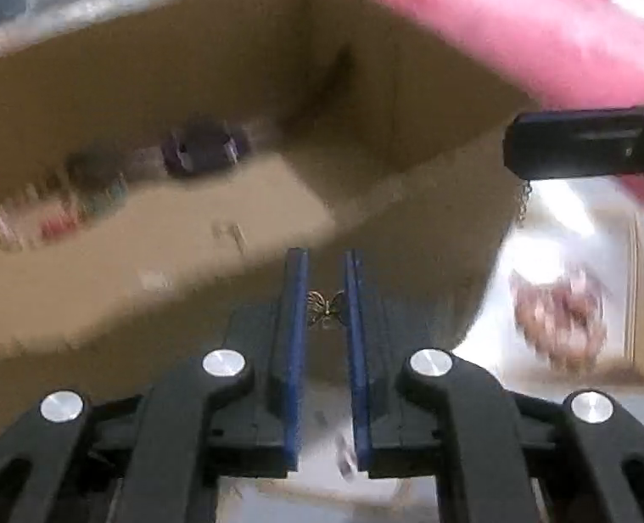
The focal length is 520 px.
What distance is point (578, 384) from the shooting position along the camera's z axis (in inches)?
9.93

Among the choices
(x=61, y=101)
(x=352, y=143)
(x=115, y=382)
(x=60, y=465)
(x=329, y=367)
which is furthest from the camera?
(x=352, y=143)

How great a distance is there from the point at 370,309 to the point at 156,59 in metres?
0.286

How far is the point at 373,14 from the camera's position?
0.971ft

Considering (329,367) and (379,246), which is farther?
(329,367)

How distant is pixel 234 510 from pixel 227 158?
0.753ft

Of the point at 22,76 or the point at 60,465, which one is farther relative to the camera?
the point at 22,76

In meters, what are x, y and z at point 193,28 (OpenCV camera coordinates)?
(-0.089, -0.155, 0.320)

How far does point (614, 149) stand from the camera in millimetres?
129

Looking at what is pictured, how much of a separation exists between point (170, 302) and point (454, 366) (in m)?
0.100

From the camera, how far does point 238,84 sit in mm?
370

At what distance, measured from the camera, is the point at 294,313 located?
0.106 metres

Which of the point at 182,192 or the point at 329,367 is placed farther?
the point at 182,192

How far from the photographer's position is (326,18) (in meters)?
0.341

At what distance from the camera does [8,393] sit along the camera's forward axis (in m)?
0.150

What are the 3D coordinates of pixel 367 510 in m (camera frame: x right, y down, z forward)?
(0.020, 0.115, 0.218)

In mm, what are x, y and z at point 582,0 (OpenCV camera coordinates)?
(308, -287, 494)

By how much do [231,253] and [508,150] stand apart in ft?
0.642

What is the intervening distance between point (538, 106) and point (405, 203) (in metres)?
0.090

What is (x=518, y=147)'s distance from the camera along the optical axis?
0.496 ft

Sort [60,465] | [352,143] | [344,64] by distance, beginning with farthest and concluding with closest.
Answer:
[352,143]
[344,64]
[60,465]

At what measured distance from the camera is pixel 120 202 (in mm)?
335

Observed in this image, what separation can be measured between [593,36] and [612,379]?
0.342m
